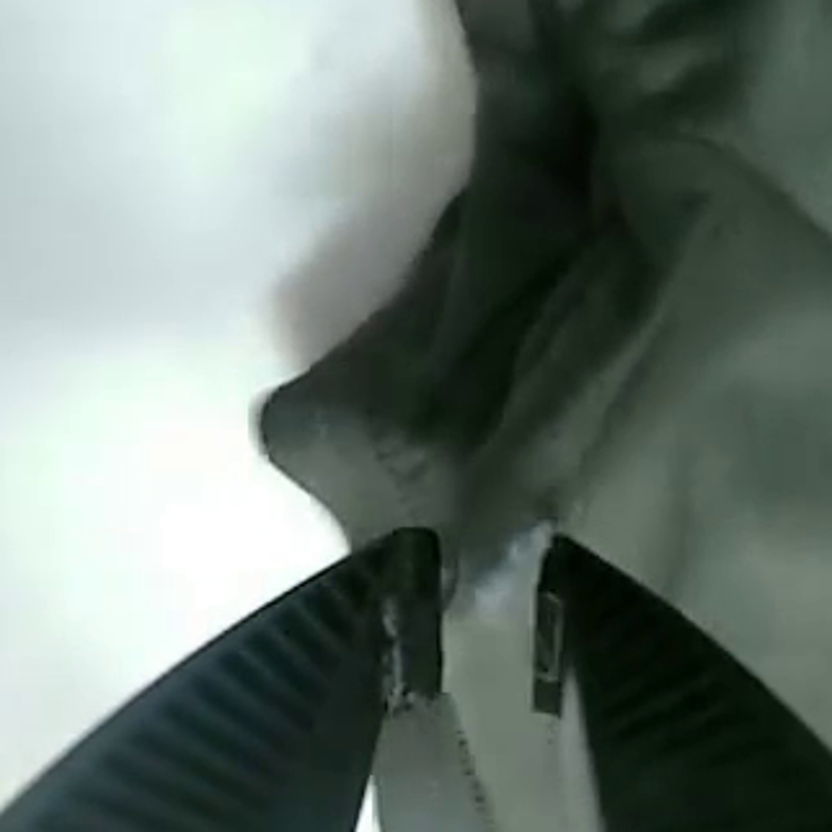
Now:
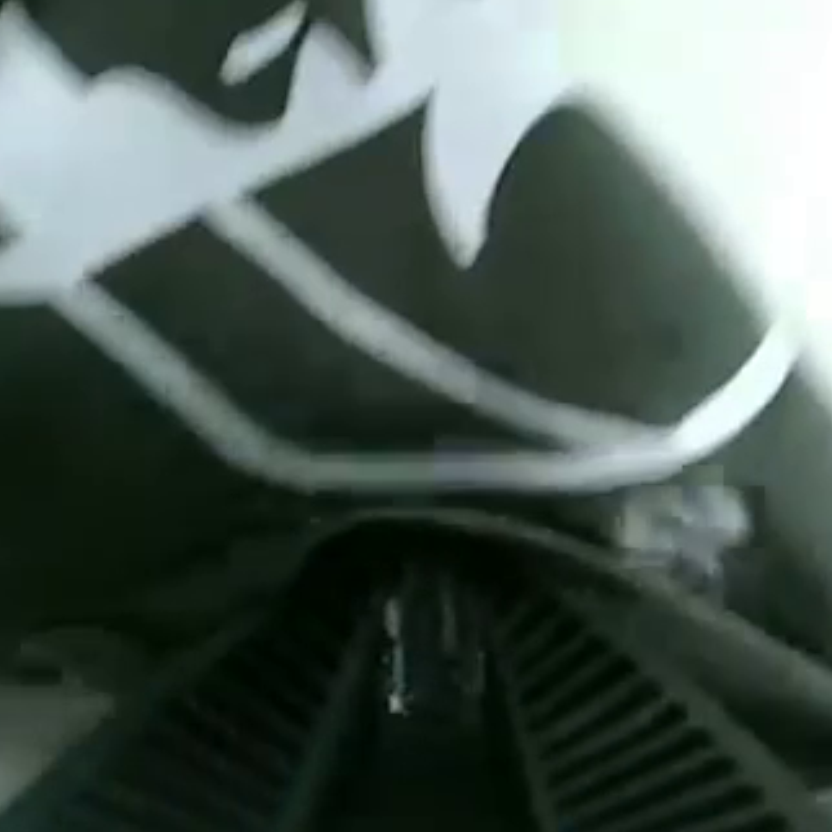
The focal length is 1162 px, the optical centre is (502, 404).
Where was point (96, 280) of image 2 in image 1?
out of view
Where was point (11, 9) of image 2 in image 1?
out of view
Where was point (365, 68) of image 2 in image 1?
out of view
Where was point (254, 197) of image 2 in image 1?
out of view
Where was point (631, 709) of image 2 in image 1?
on the gripper
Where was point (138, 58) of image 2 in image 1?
out of view
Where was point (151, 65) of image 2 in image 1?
out of view
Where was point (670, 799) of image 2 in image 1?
on the gripper
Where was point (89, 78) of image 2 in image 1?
out of view
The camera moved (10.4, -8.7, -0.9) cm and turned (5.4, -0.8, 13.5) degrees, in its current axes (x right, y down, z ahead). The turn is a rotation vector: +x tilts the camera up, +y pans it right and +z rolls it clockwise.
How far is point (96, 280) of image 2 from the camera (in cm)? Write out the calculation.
Same point in image 1: out of view, so can't triangulate
Depth ≈ 13.6 cm
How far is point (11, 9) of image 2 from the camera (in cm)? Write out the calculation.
Same point in image 1: out of view, so can't triangulate
Depth ≈ 12.9 cm
